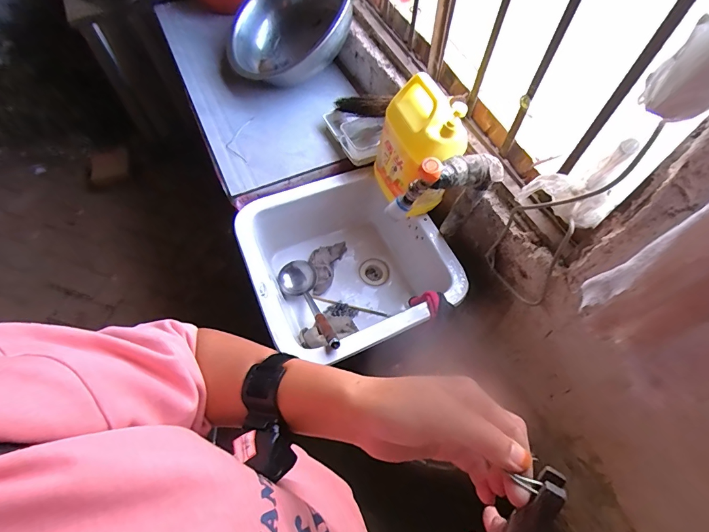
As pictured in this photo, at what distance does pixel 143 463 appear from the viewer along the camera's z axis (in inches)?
7.86

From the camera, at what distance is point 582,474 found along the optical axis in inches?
33.67

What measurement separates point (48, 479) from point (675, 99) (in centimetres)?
58.5

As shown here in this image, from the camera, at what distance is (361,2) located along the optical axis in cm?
108.2

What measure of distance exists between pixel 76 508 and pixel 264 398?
0.505 ft

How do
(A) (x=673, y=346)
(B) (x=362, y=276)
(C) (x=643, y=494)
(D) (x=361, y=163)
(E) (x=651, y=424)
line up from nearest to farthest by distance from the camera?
(A) (x=673, y=346) < (E) (x=651, y=424) < (C) (x=643, y=494) < (D) (x=361, y=163) < (B) (x=362, y=276)

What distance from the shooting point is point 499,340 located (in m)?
0.963

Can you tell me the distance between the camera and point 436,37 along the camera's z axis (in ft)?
2.753

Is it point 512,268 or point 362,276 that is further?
point 362,276

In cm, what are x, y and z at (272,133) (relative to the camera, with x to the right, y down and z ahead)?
(-23.3, -37.4, 106.6)

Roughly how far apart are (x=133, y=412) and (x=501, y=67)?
2.817 ft

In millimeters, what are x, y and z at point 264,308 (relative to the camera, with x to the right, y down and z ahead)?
(-201, 94, 842)

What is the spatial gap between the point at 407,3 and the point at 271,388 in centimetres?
111.2

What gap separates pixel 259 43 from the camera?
1160 mm

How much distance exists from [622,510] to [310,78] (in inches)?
50.49

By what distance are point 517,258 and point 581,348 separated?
0.677ft

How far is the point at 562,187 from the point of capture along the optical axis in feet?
2.141

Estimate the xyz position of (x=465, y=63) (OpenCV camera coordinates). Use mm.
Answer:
(261, -477, 889)

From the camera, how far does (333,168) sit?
1.017m

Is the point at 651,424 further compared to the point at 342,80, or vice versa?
the point at 342,80

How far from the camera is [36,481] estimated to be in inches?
6.35

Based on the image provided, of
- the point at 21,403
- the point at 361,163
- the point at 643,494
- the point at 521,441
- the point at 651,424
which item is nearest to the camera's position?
the point at 21,403

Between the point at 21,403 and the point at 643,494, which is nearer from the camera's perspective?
the point at 21,403
